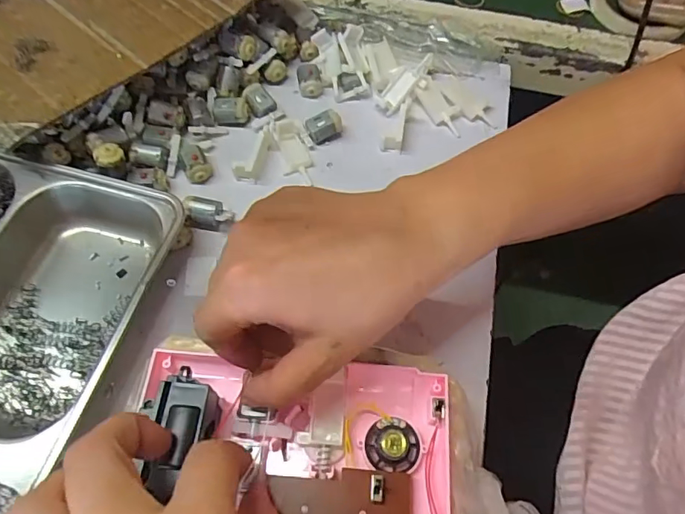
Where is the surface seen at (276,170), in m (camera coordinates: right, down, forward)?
(-0.052, -0.068, 0.392)

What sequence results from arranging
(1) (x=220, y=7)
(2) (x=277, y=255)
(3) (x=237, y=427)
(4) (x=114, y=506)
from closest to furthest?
(4) (x=114, y=506)
(2) (x=277, y=255)
(3) (x=237, y=427)
(1) (x=220, y=7)

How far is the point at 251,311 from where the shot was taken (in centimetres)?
20.9

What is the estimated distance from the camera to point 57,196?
0.338 metres

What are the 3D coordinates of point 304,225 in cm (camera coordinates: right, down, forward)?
(-1.7, -1.4, 22.1)

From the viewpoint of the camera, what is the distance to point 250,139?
410 mm

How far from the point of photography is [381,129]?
0.418m

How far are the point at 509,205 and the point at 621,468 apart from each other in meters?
0.195

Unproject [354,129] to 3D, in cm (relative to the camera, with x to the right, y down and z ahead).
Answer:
(1.0, -10.7, 41.9)

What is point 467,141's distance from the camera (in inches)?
16.44

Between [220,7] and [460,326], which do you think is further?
[220,7]

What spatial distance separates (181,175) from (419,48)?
24.3cm

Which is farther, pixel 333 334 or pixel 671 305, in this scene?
pixel 671 305

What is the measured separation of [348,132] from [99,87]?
0.613ft

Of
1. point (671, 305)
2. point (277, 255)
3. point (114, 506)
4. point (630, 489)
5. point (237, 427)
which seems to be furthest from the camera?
point (671, 305)

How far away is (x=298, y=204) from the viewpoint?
234mm

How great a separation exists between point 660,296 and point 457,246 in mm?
192

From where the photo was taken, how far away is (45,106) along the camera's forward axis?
0.331 metres

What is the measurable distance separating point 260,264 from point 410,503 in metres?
0.143

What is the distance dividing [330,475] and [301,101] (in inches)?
12.21

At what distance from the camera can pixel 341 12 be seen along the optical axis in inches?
18.51

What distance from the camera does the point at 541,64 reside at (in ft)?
1.529

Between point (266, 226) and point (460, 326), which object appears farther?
point (460, 326)
